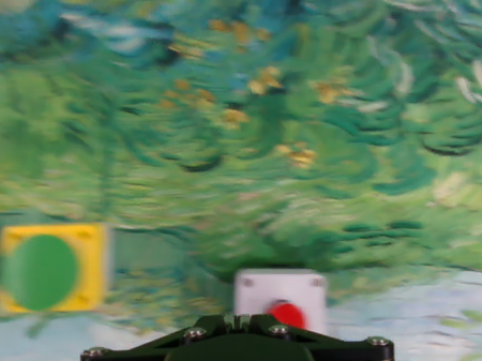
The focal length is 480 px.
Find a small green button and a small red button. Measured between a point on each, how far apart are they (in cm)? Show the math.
Small green button: at (38, 273), depth ≈ 37.3 cm
Small red button: at (285, 311), depth ≈ 37.4 cm
Difference in the image plane ≈ 19.3 cm
Depth difference = 37.4 - 37.3 = 0.1 cm
Distance = √(difference in the image plane² + depth difference²) = √(19.3² + 0.1²) = 19.3 cm
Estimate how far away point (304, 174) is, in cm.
45.6
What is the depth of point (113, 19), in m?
0.444
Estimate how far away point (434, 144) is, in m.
0.465
